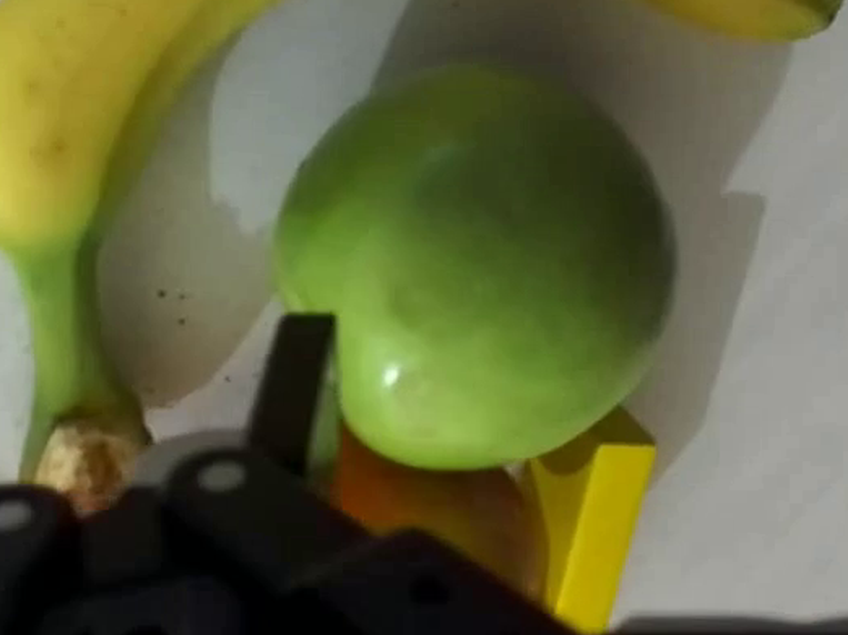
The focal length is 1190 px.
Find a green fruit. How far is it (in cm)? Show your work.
Position in the image: (478, 268)
Endpoints: (384, 91), (577, 435)
Apparent span = sqrt((577 - 384)**2 + (435 - 91)**2) = 394 px
Real span ~ 6.9 cm
Distance from the camera = focal length * real span / apparent span = 1190 * 6.9 / 394 = 20.8 cm
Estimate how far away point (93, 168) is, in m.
0.20
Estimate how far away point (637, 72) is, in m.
0.26
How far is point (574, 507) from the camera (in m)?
0.26
